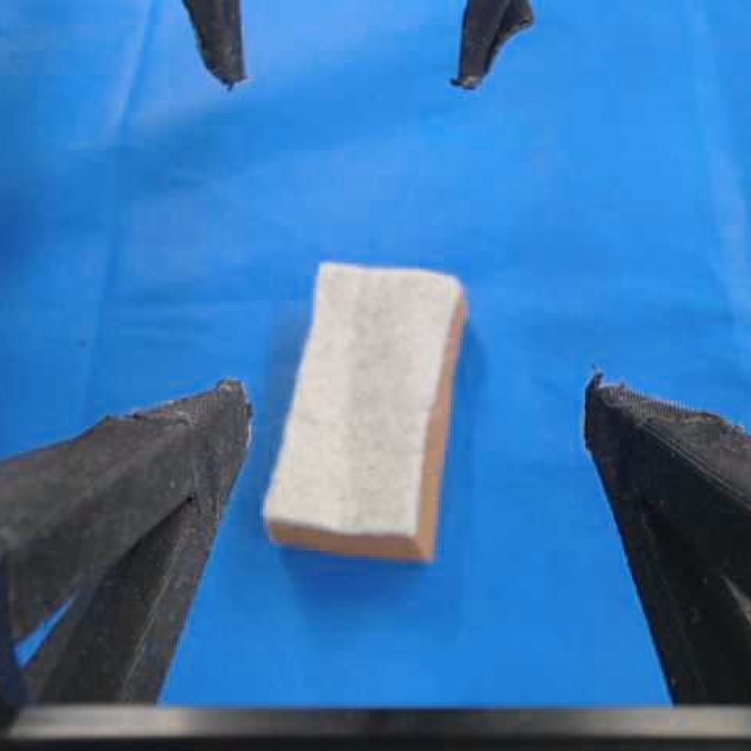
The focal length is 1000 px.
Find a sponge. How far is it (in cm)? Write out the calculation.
Location: (365, 410)
Opposite edges: (346, 554), (382, 268)
Size in the image = √((382 − 346)² + (554 − 268)²) = 288 px
True size ≈ 10.6 cm
Depth = focal length × true size ÷ size in the image = 1000 × 10.6 ÷ 288 = 36.8 cm
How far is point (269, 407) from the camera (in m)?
0.389
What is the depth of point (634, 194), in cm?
40.8
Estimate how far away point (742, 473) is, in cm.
11.1
